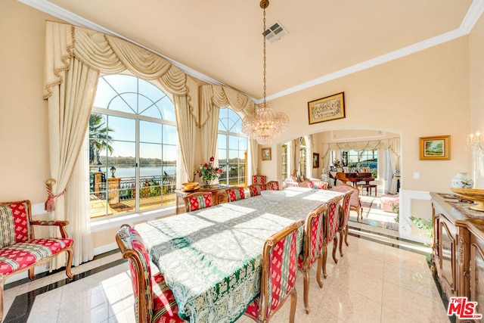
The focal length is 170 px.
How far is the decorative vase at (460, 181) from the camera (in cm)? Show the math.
Endpoints: (450, 181), (472, 181)
True span ≈ 25.4 cm
Span in pixels = 472 - 450 = 22 px
Depth = focal length · true span / span in pixels = 170 · 25.4 / 22 = 196.3 cm
